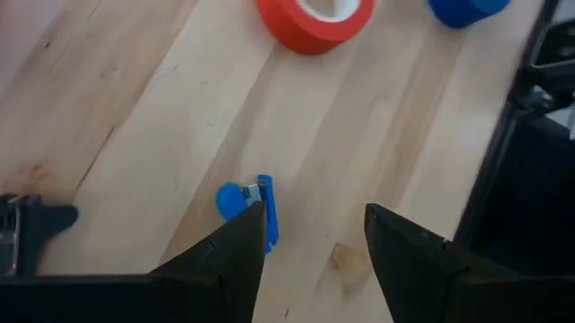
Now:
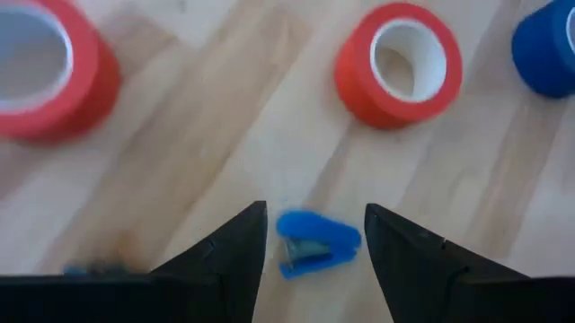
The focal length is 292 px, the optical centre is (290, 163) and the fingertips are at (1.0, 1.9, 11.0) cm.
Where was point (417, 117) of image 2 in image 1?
[339, 38]
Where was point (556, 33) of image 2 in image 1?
out of view
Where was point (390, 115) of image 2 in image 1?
[311, 35]
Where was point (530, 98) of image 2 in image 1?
[437, 27]
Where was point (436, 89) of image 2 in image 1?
[356, 5]
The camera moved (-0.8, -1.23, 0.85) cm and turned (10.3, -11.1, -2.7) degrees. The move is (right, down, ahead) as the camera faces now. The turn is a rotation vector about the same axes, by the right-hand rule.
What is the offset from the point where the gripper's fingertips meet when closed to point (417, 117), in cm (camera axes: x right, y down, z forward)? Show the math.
Match in image 1: (339, 38)
Lens distortion: small
Without the rotation = (339, 38) rotated by (-10.3, 11.1, 2.7) degrees = (400, 95)
Shift in y = 95 − 117 = -22 px
Pixels from centre = 95 − 163 = -68 px
Depth = (focal length × move down − pixels from centre × move ahead) ÷ shift = (292 × (-1.23) − (-68) × 0.85) ÷ (-22) = (-359.16 − (-57.8)) ÷ (-22) = -301.36 ÷ (-22) = 13.7 cm
Right of the camera = (x − centre x) × depth ÷ focal length = (417 − 290) × 13.7 ÷ 292 = 6.0 cm
Down from the camera = (y − centre y) × depth ÷ focal length = (117 − 163) × 13.7 ÷ 292 = -2.2 cm
From the fingertips = (right, down, depth) − fingertips = (6.0, -2.2, 13.7) − (1.0, 1.9, 11.0) = (5.0, -4.1, 2.7) cm
Between the fingers? no
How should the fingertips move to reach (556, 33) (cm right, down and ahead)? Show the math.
Match in image 1: out of view, so can't triangulate
Estimated depth ≈ 16.4 cm
Right of the camera ≈ 15.2 cm
Down from the camera ≈ -7.4 cm
From the fingertips = (right, down, depth) − fingertips = (15.2, -7.4, 16.4) − (1.0, 1.9, 11.0) = (14.2, -9.3, 5.4) cm
Between the fingers? no
